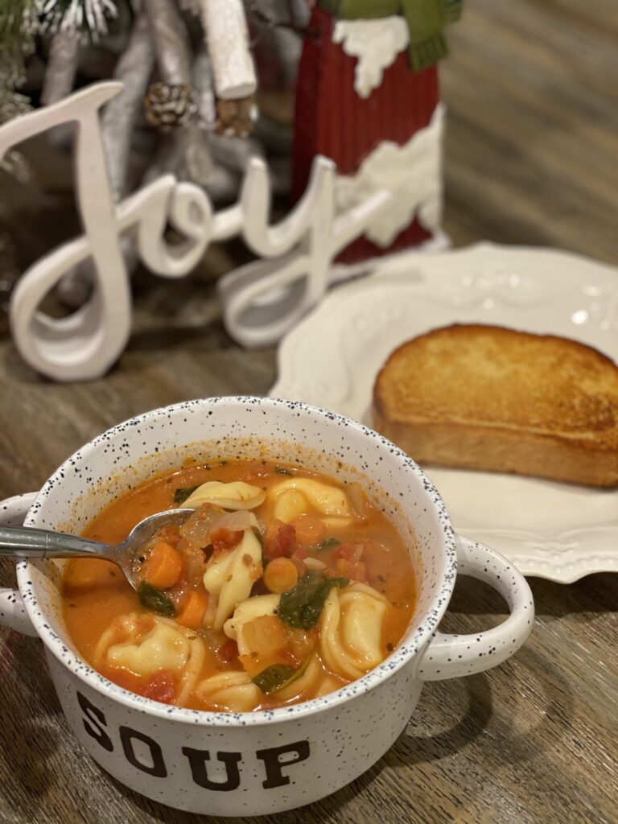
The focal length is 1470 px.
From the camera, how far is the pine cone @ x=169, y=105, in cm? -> around 61.8cm
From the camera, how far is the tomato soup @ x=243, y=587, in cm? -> around 47.3cm
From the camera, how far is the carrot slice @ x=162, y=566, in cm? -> around 48.0cm
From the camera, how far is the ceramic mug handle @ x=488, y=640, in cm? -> around 45.0cm
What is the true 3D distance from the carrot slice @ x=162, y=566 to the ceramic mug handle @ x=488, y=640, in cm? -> around 10.9cm
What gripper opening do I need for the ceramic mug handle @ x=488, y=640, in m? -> around 0.029m
